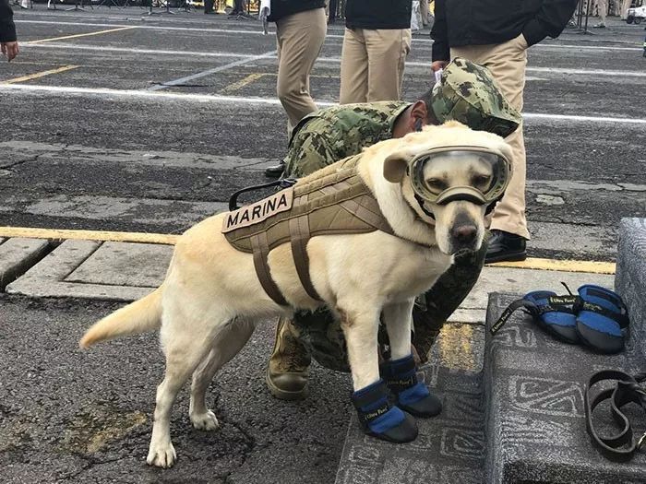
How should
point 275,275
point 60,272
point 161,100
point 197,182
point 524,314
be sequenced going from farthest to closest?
point 161,100 → point 197,182 → point 60,272 → point 524,314 → point 275,275

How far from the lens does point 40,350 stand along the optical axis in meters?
3.39

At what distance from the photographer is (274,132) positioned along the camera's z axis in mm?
7832

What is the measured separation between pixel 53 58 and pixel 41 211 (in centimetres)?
817

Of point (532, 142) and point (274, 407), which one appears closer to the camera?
point (274, 407)

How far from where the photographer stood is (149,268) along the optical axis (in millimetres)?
4203

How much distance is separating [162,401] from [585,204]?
152 inches

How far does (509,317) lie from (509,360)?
370 mm

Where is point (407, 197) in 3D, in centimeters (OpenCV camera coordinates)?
(23, -12, 219)

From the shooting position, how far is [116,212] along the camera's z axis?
521 centimetres

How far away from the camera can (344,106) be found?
3.04 meters

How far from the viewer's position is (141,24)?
20.5 m

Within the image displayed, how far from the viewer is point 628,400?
7.51ft

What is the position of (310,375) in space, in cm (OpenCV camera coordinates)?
(-5, 54, 329)

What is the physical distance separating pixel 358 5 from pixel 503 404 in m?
3.82

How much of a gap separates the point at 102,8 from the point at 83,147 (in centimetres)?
2197

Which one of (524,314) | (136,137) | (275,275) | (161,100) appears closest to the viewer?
(275,275)

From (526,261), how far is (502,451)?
97.2 inches

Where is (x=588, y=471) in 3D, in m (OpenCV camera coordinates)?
(0.64, 0.56, 1.98)

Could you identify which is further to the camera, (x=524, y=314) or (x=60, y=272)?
(x=60, y=272)

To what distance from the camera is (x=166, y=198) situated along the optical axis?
5.54 m

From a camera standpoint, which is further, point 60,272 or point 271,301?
point 60,272

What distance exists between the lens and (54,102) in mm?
8867
